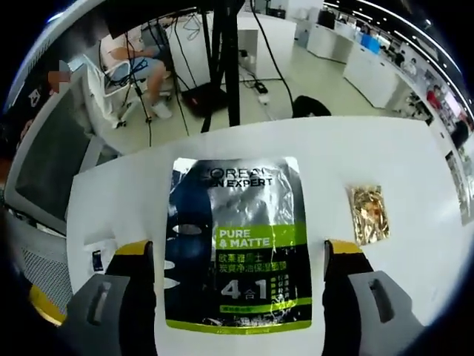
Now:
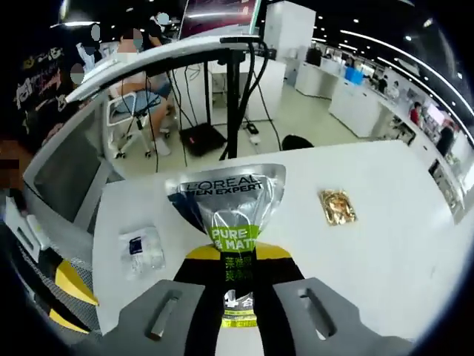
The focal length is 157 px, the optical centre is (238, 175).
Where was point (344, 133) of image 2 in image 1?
[359, 100]
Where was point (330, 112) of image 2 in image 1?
[345, 76]
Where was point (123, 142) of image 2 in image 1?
[123, 111]
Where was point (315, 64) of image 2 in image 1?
[328, 26]
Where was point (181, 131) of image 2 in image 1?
[184, 93]
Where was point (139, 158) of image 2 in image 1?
[140, 125]
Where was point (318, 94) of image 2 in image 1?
[331, 57]
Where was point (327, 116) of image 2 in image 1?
[342, 80]
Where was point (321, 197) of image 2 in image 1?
[351, 196]
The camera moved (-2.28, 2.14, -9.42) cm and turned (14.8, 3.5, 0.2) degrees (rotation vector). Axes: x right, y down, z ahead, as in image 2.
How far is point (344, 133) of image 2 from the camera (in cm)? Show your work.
Match in image 1: (359, 100)
Lens distortion: too large to triangulate
Depth ~ 202.5 cm
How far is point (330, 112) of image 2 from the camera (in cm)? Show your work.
Match in image 1: (345, 76)
Lens distortion: too large to triangulate
Depth ~ 237.2 cm
